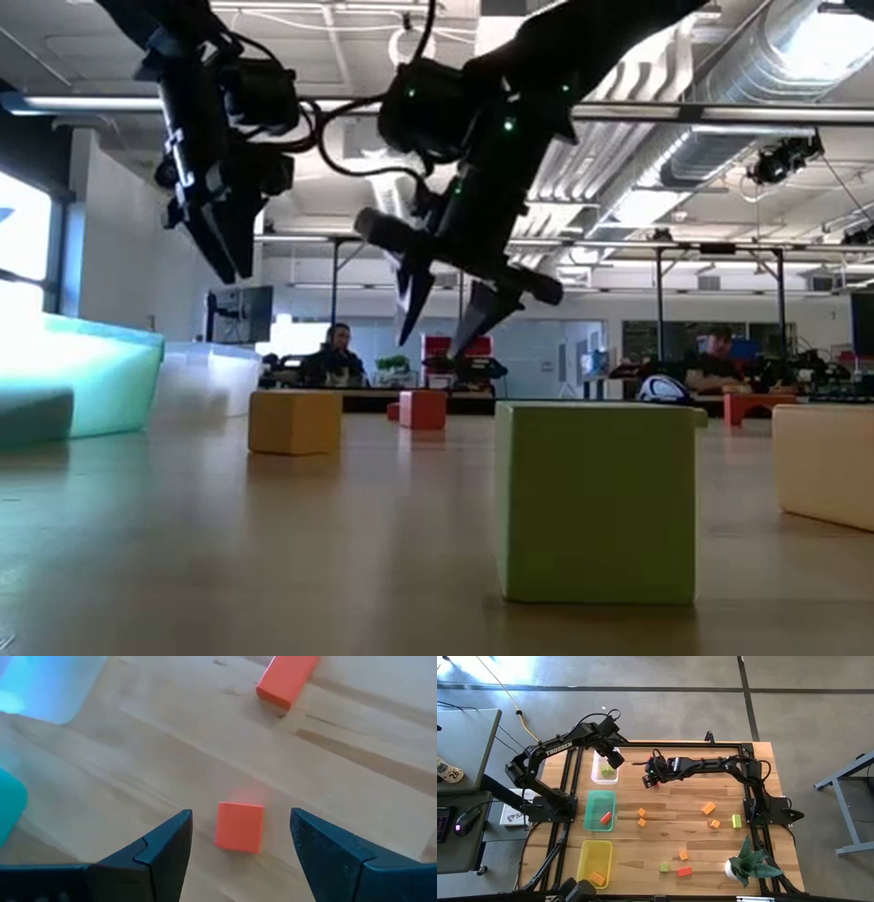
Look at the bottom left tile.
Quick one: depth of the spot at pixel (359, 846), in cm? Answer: Close to 6.7 centimeters.
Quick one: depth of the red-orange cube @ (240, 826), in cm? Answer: Close to 14.7 centimeters.
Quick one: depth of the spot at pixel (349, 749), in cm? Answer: Close to 16.8 centimeters.
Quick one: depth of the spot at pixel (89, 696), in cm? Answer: Close to 21.9 centimeters.
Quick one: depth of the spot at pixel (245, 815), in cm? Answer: Close to 14.7 centimeters.
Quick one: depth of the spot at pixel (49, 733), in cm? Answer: Close to 22.3 centimeters.
